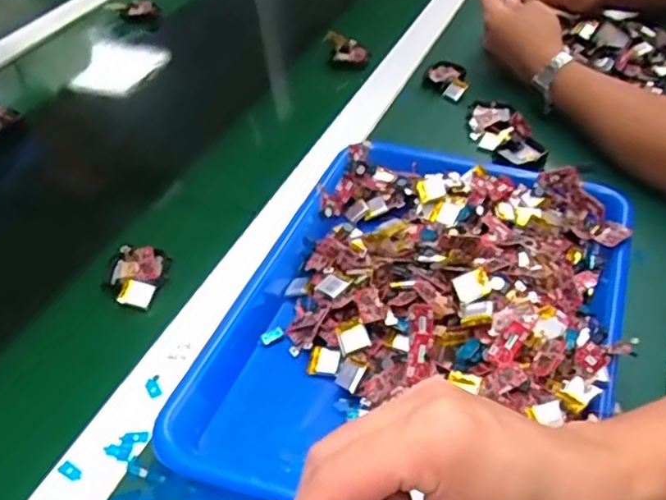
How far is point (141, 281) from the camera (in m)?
0.466
